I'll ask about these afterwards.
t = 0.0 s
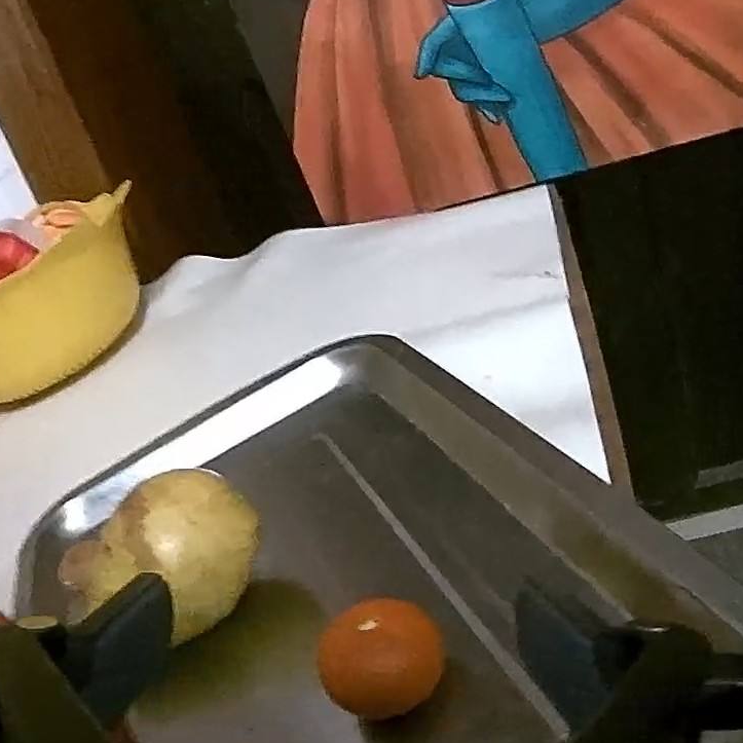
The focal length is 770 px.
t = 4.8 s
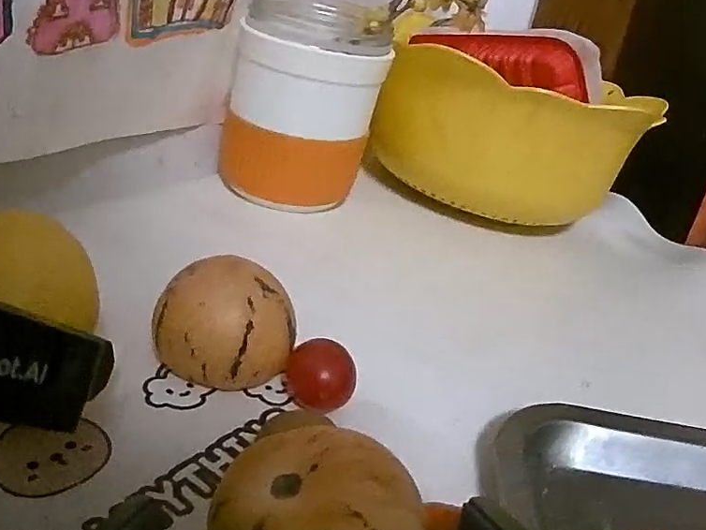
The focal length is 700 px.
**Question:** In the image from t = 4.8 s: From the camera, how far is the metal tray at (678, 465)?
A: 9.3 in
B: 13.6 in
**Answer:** A: 9.3 in

